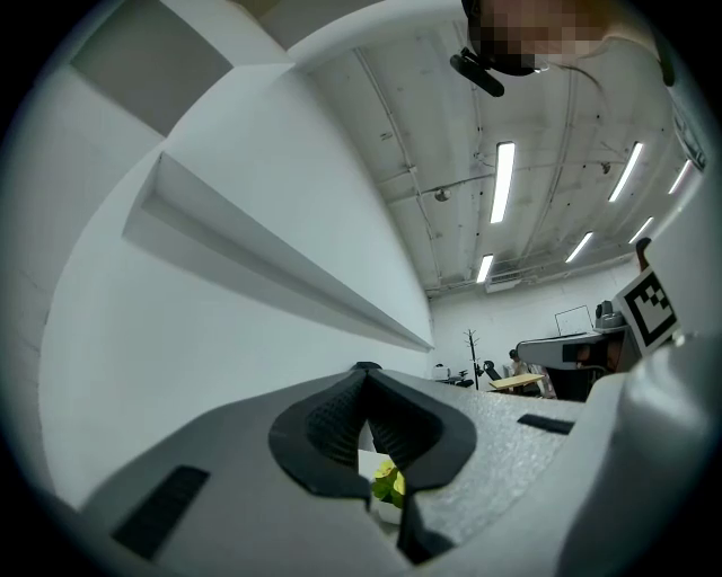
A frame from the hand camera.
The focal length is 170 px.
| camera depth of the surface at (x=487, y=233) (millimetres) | 3047 |
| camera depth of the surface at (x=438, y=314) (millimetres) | 5185 |
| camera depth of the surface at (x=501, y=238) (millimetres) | 3139 |
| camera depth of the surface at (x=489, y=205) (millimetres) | 2431 |
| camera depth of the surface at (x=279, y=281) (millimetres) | 622 |
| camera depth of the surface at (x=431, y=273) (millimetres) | 3976 |
